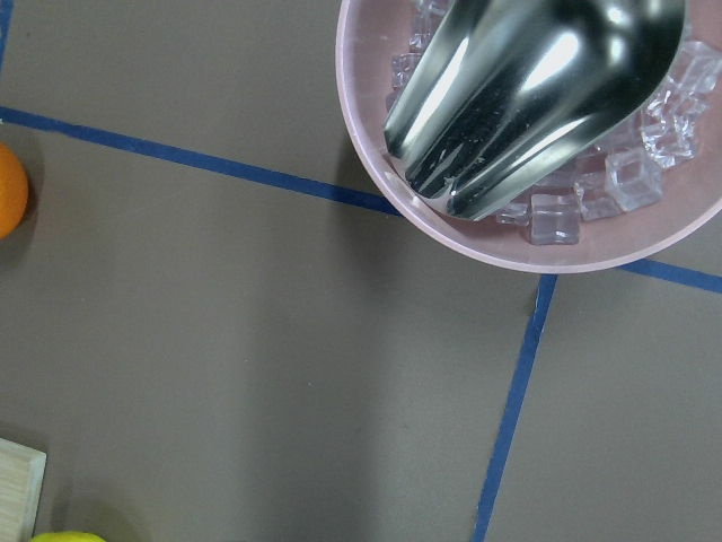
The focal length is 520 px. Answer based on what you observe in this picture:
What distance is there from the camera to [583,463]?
336 millimetres

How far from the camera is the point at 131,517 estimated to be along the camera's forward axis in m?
0.375

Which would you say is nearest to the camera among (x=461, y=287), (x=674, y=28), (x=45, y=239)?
(x=674, y=28)

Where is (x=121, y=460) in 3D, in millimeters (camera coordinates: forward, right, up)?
(373, -173, -136)

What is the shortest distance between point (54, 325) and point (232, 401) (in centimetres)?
14.0

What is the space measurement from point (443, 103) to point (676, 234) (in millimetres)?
123

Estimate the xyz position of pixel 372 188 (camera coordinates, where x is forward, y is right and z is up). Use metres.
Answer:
(0.342, 0.007, 0.053)

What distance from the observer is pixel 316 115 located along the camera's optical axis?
13.45 inches

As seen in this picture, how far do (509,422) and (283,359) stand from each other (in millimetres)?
155

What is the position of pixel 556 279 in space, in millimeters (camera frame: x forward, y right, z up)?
(331, 123, -6)

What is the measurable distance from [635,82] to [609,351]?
170mm

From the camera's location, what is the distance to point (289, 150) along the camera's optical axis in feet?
1.132

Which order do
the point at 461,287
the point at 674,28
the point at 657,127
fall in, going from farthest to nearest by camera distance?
1. the point at 461,287
2. the point at 657,127
3. the point at 674,28

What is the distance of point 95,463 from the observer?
37.5 cm

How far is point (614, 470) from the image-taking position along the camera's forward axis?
1.098ft

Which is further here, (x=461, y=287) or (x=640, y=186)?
(x=461, y=287)

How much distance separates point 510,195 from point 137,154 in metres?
0.252

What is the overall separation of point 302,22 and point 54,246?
232mm

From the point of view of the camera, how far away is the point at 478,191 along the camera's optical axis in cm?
26.7

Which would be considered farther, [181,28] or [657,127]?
[181,28]

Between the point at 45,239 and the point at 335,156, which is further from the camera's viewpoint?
the point at 45,239

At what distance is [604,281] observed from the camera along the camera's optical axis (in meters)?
0.328

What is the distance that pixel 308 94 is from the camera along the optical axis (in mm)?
341
